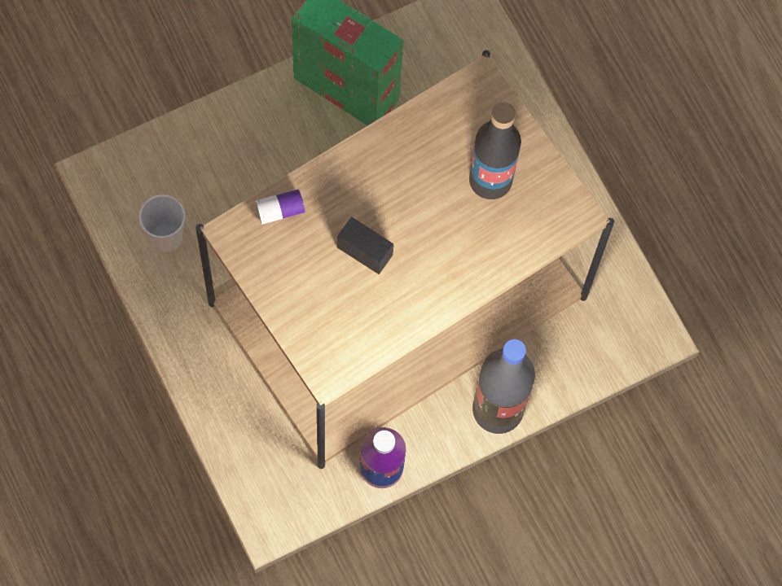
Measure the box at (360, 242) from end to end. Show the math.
Actual span ≈ 7.5 cm
Opposite edges: (341, 230), (389, 261)
Span in the image = √((389 − 341)² + (261 − 230)²) = 57 px
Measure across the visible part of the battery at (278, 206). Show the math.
Actual span ≈ 6.2 cm
Opposite edges: (257, 212), (302, 200)
Span in the image = √((302 − 257)² + (212 − 200)²) = 47 px
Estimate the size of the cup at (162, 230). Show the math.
Actual span ≈ 8.6 cm
Opposite edges: (162, 194), (162, 251)
Span in the image = 251 − 194 = 57 px
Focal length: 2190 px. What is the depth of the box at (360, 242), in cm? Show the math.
Distance from the camera = focal length × actual span / span in the image = 2190 × 7.5 / 57 = 288.2 cm
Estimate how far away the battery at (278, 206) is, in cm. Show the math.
Distance from the camera = focal length × actual span / span in the image = 2190 × 6.2 / 47 = 288.9 cm
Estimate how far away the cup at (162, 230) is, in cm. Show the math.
Distance from the camera = focal length × actual span / span in the image = 2190 × 8.6 / 57 = 330.4 cm
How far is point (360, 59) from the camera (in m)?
3.167
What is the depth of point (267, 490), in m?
3.188
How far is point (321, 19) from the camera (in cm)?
318.5
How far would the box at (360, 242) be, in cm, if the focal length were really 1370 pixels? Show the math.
Distance from the camera = focal length × actual span / span in the image = 1370 × 7.5 / 57 = 180.3 cm
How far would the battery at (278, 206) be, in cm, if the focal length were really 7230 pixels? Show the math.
Distance from the camera = focal length × actual span / span in the image = 7230 × 6.2 / 47 = 953.7 cm
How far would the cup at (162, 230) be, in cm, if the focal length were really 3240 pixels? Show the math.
Distance from the camera = focal length × actual span / span in the image = 3240 × 8.6 / 57 = 488.8 cm
